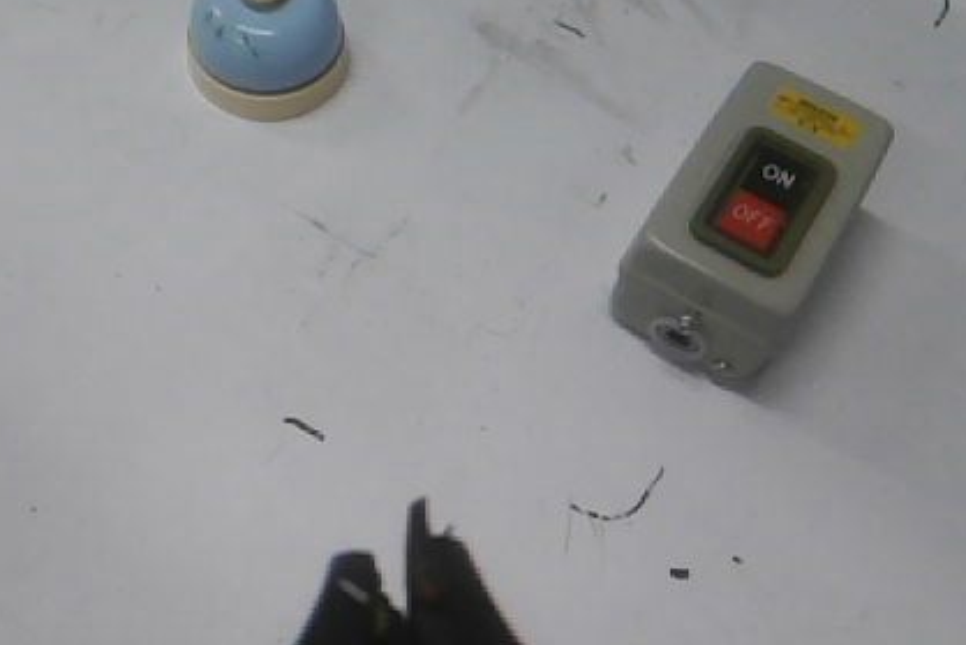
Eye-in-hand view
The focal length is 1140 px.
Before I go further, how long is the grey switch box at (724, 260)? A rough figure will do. About 0.11 m.
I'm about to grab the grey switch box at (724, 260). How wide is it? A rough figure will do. About 0.05 m.
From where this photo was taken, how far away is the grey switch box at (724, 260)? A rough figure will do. About 0.36 m.
